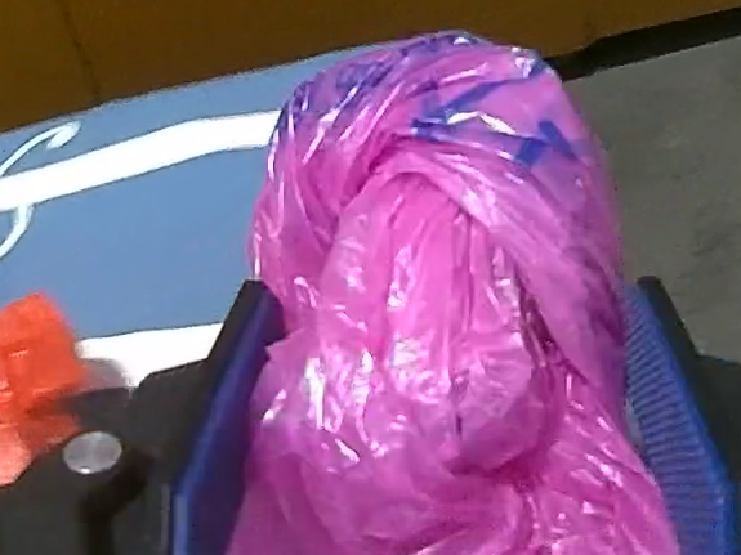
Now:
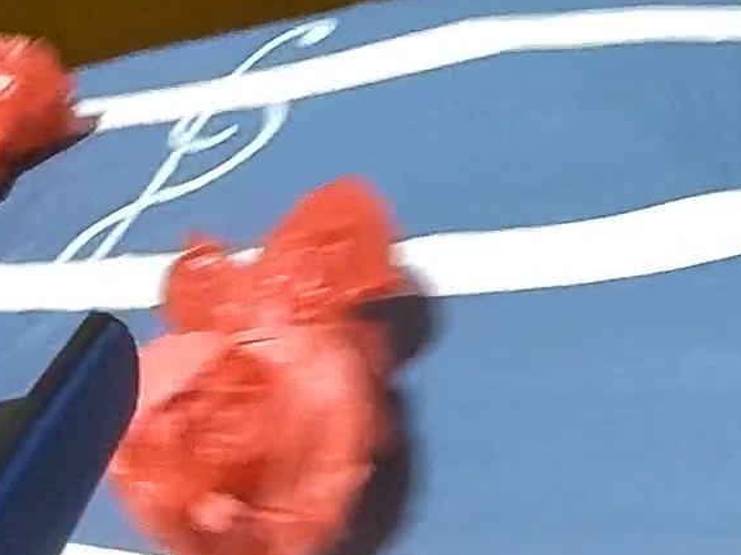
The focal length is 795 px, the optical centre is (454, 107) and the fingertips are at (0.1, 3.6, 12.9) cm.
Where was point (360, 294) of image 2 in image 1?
[44, 393]
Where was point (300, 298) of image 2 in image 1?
out of view
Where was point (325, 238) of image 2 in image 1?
[11, 348]
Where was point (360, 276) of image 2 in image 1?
[43, 378]
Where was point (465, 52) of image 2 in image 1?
[180, 153]
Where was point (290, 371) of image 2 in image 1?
out of view
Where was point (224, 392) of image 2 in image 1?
out of view
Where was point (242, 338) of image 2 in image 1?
out of view
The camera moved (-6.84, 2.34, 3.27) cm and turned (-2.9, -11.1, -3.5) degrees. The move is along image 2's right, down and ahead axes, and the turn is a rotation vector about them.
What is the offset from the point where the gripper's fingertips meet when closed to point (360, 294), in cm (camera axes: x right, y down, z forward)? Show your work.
Match in image 1: (44, 393)
Lens distortion: too large to triangulate
Estimated depth ≈ 21.7 cm
Right of the camera = (x − centre x) × depth ÷ focal length = (360 − 454) × 21.7 ÷ 795 = -2.6 cm
Down from the camera = (y − centre y) × depth ÷ focal length = (294 − 107) × 21.7 ÷ 795 = 5.1 cm
From the fingertips = (right, down, depth) − fingertips = (-2.6, 5.1, 21.7) − (0.1, 3.6, 12.9) = (-2.7, 1.5, 8.8) cm
Is that point where the fingertips would close? no
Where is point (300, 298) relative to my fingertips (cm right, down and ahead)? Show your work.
Match in image 1: out of view, so can't triangulate
Estimated depth ≈ 20.5 cm
Right of the camera ≈ -4.1 cm
Down from the camera ≈ 5.1 cm
From the fingertips = (right, down, depth) − fingertips = (-4.1, 5.1, 20.5) − (0.1, 3.6, 12.9) = (-4.2, 1.5, 7.6) cm
Is that point where the fingertips would close? no
